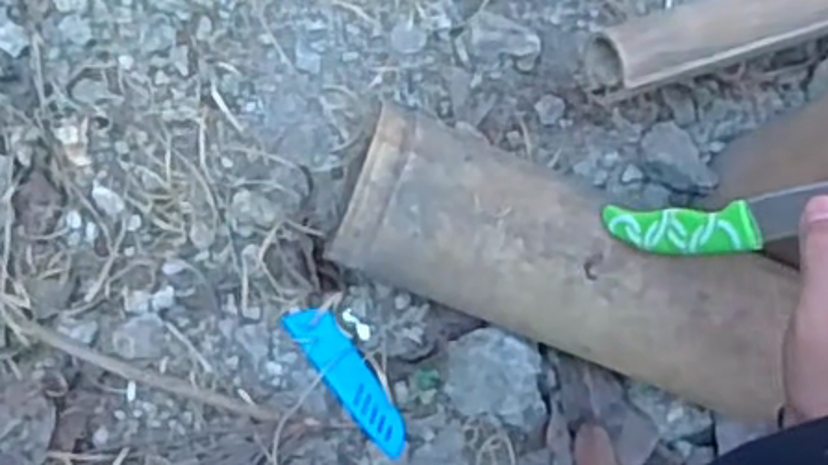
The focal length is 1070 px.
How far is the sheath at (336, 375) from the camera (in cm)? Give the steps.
Endpoints: (294, 310), (403, 455)
Real span ≈ 10.4 cm
Apparent span = sqrt((403 - 294)^2 + (455 - 310)^2) = 181 px
Depth = focal length * real span / apparent span = 1070 * 10.4 / 181 = 61.5 cm
